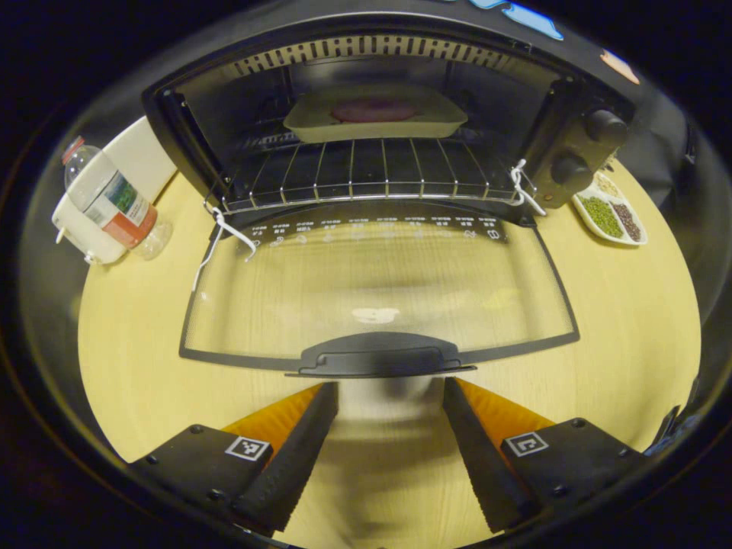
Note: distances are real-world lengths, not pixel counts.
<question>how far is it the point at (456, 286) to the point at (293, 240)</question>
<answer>Close to 143 mm.</answer>
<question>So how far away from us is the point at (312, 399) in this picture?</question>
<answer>120 mm or so.</answer>
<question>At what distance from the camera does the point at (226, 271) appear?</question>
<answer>Around 200 mm.</answer>
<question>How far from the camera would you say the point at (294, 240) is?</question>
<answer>I'd estimate 206 mm.</answer>
